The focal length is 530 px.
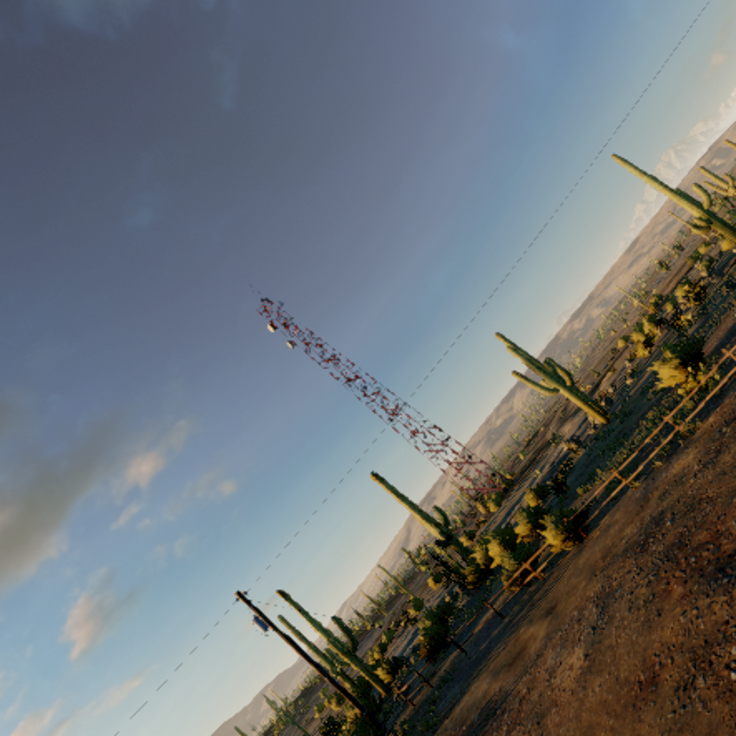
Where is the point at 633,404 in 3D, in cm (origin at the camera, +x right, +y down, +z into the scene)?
(1600, 220, 2986)

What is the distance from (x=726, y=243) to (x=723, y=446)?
47099 millimetres

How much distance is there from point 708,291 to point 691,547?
38249 mm

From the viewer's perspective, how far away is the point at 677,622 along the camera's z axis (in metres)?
7.67

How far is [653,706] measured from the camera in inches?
265

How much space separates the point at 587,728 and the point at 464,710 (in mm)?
8792

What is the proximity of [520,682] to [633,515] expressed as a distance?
5.45 m

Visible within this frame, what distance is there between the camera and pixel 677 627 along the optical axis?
24.8 feet

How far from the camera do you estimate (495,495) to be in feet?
240

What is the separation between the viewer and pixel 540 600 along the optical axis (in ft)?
55.3

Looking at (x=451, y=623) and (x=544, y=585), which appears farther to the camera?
(x=451, y=623)

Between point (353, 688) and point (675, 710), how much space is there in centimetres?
3696

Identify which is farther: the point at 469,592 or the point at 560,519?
the point at 469,592

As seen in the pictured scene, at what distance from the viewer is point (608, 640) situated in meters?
9.41

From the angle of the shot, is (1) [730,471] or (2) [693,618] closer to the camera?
(2) [693,618]

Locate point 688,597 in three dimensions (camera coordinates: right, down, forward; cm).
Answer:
(522, 371, 785)

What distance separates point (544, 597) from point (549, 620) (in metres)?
2.64

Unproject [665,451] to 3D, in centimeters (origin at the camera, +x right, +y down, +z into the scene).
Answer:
(945, 263, 1561)

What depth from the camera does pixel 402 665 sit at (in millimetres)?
33400

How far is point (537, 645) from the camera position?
13.5 m

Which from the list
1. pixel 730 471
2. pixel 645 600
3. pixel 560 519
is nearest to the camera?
pixel 645 600

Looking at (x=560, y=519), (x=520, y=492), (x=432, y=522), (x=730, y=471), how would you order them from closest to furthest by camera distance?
(x=730, y=471) < (x=560, y=519) < (x=432, y=522) < (x=520, y=492)

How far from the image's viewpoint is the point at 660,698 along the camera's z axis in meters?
6.73
